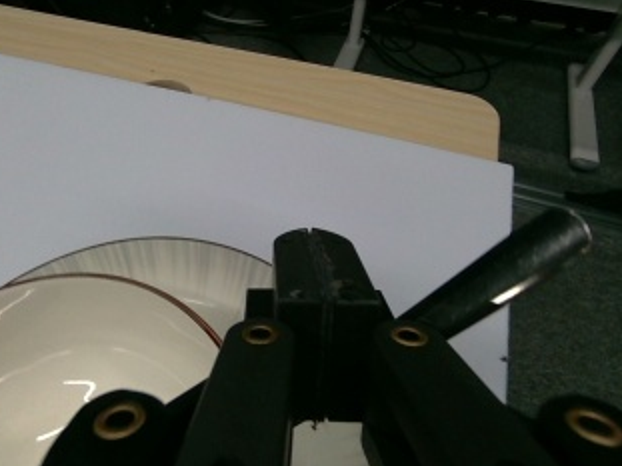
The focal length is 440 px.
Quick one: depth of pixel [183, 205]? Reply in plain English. Pixel [183, 205] is at a depth of 0.24 meters.
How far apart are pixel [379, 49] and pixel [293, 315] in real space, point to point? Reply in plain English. The estimated distance from pixel [293, 315] to pixel [379, 49] is 1.72 meters.
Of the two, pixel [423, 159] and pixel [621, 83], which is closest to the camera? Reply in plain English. In the comparison between pixel [423, 159] and pixel [621, 83], the closer to the camera is pixel [423, 159].
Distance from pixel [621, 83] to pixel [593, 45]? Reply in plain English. The Euclidean distance from pixel [593, 45] to pixel [621, 83] measures 0.23 meters.
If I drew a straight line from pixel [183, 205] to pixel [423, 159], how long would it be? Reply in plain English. The straight-line distance between pixel [183, 205] and pixel [423, 159] is 0.15 meters.
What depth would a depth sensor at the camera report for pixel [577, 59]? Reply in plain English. The z-distance from the camera to pixel [577, 59] is 1.66 meters.
